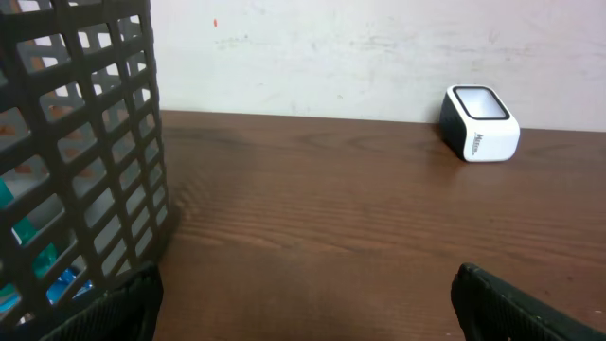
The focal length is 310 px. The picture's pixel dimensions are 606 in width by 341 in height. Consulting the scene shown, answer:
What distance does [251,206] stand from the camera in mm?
380

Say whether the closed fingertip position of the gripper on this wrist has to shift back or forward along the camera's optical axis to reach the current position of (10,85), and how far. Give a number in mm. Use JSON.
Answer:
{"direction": "forward", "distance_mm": 27}

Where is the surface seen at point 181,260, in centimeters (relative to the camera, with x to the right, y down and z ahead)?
(-12.4, 8.9, 30.5)

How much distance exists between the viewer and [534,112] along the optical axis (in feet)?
1.928

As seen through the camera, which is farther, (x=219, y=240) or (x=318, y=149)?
(x=318, y=149)

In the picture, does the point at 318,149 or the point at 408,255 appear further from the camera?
the point at 318,149

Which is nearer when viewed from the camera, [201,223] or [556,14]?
[201,223]

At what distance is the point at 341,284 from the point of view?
0.943ft

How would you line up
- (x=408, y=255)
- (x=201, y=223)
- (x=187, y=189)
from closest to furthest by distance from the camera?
(x=408, y=255)
(x=201, y=223)
(x=187, y=189)

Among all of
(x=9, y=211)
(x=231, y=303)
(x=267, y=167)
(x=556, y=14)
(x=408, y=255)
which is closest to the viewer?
(x=9, y=211)

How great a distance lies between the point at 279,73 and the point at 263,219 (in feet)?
1.066

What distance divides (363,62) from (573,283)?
433 mm

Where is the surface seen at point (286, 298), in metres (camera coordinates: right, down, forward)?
(-0.017, 0.114, 0.273)

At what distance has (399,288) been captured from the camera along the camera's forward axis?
28.6cm

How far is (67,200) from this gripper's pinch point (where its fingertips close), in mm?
146

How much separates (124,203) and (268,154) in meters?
0.277

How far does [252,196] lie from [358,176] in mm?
153

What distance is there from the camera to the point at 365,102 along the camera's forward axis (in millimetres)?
599

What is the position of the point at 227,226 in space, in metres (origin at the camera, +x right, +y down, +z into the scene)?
(-0.088, 0.063, 0.348)

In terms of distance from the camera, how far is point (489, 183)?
43.9 cm

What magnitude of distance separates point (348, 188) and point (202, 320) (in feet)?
0.794

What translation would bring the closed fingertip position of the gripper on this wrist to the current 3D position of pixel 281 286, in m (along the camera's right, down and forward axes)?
(-0.021, 0.073, 0.188)

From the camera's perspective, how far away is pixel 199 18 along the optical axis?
0.535 meters

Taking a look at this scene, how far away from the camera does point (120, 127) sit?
208 mm

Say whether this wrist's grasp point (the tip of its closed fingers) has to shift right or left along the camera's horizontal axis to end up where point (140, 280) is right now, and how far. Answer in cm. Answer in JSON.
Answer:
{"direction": "left", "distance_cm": 4.7}

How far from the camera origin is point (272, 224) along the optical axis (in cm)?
35.3

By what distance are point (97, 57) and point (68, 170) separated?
2.57 inches
